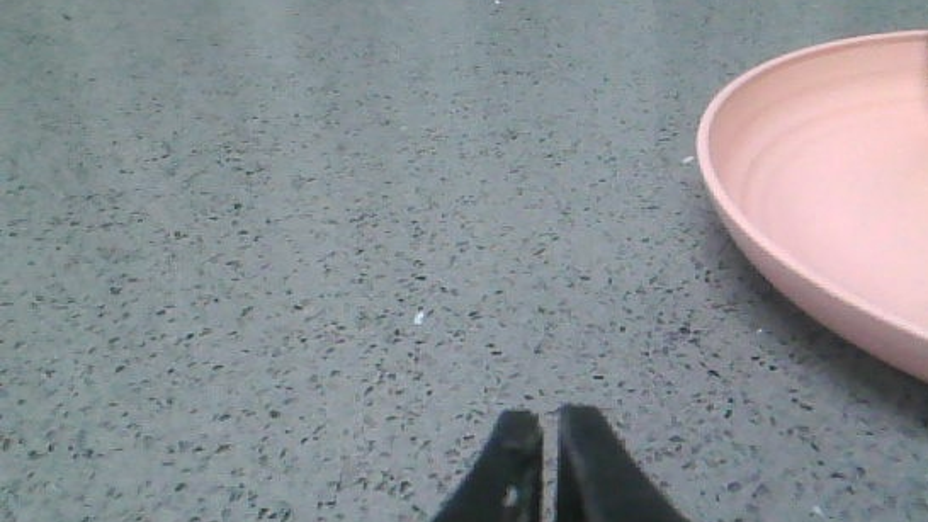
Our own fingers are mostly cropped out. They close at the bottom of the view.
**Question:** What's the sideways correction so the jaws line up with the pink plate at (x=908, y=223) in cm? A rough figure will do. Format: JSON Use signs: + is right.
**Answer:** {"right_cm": 11}

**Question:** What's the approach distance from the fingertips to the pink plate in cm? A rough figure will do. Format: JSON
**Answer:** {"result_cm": 14}

